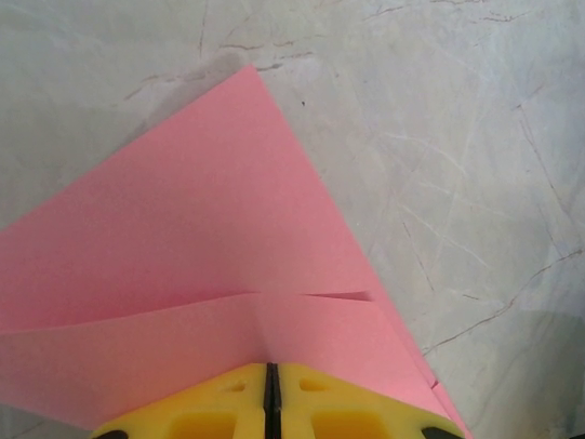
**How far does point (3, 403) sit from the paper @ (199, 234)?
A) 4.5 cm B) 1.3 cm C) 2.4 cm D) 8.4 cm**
A

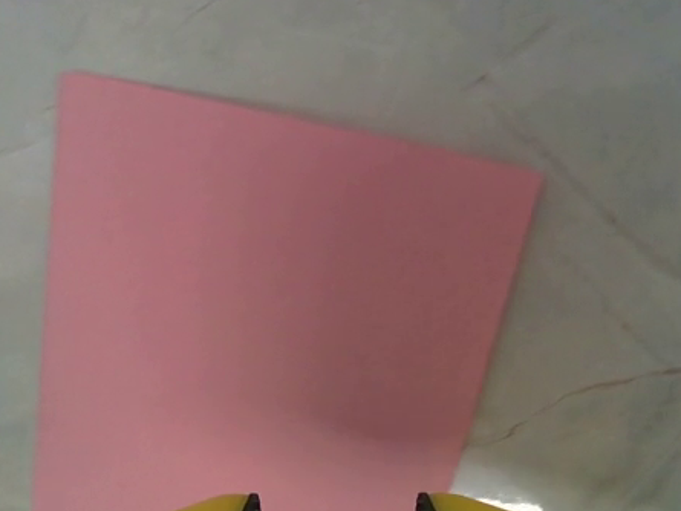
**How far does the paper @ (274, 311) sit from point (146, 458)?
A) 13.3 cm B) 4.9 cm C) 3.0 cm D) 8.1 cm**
B

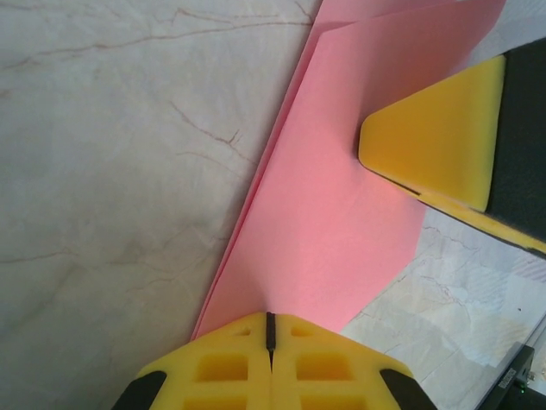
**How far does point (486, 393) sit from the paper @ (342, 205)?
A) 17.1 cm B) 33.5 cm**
B

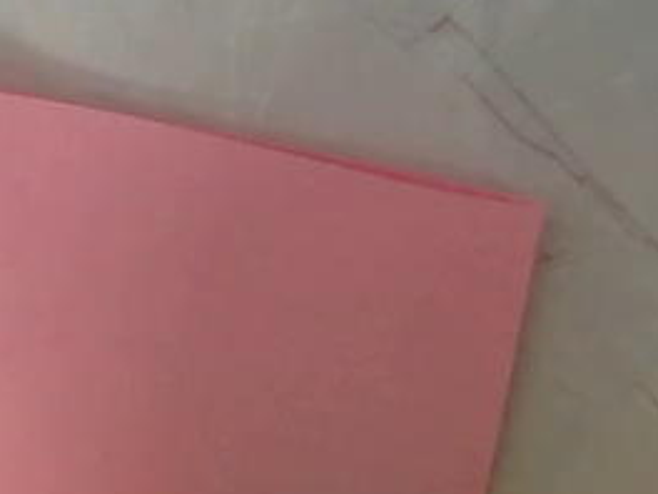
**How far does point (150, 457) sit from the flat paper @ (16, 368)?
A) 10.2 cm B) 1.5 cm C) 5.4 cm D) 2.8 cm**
B

